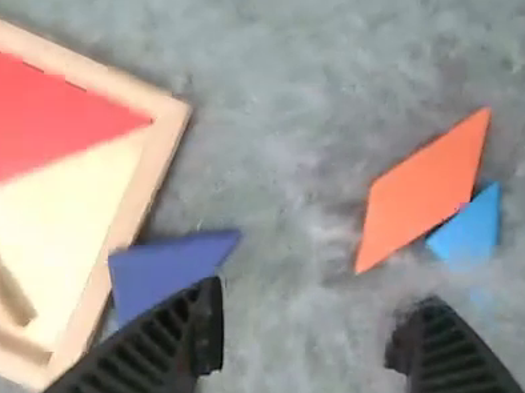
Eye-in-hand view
Operator: How long is the light blue triangle @ x=468, y=227 at its longest point?
Robot: 0.029 metres
Operator: open gripper how much for the light blue triangle @ x=468, y=227?
Robot: 0.020 metres
Operator: Give me the range from the camera to the orange parallelogram @ x=425, y=189.
Robot: 0.219 metres
